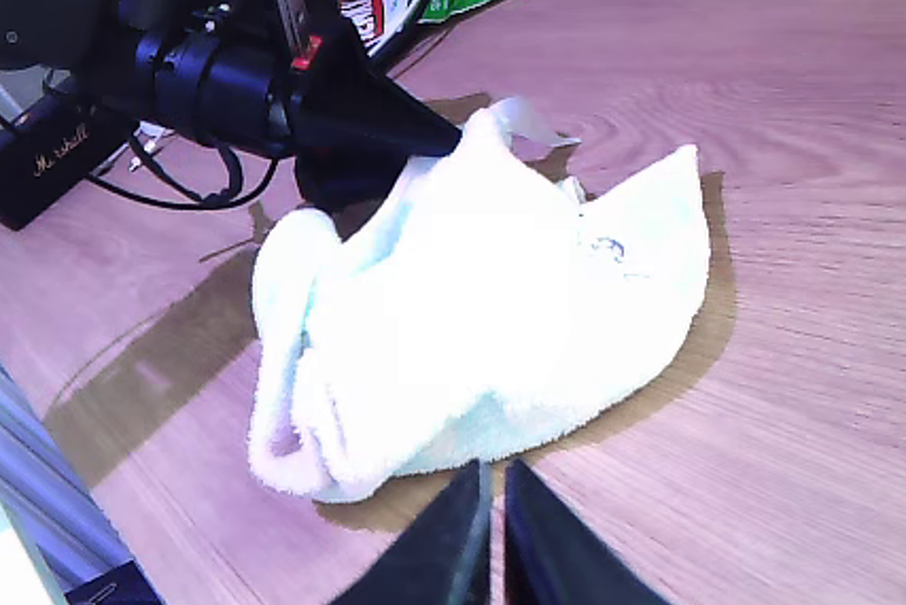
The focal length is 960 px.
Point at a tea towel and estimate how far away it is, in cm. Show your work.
Pixel: (489, 317)
Edge pixels: (262, 350), (706, 220)
Size in pixels = √((706 − 262)² + (350 − 220)²) = 463 px
Physical size ≈ 17.6 cm
Distance from the camera = focal length × physical size / size in pixels = 960 × 17.6 / 463 = 36.5 cm
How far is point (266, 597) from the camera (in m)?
0.346
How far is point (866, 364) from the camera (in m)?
0.286
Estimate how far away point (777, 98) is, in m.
0.419
